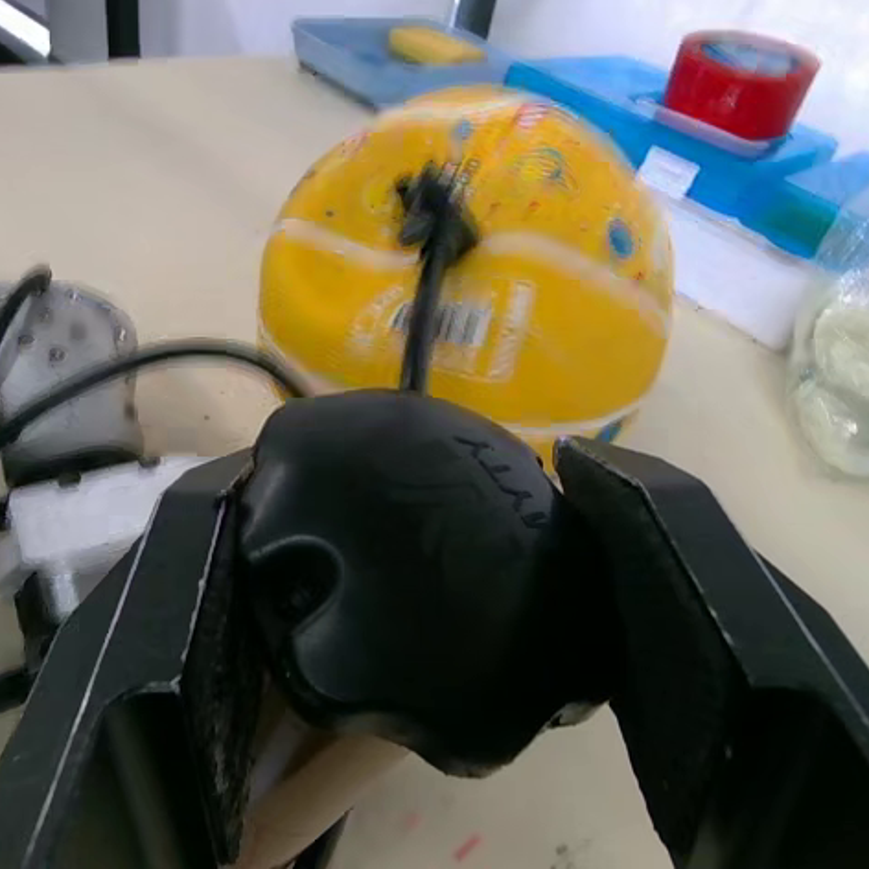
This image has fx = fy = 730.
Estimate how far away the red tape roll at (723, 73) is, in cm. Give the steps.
Real size ≈ 8.9 cm
Endpoints: (678, 55), (800, 104)
Size in pixels = sqrt((800 - 678)^2 + (104 - 55)^2) = 131 px
Distance from the camera = focal length * real size / size in pixels = 730 * 8.9 / 131 = 49.6 cm
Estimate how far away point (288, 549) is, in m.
0.07
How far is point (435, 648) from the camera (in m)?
0.07
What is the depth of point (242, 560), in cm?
7.3
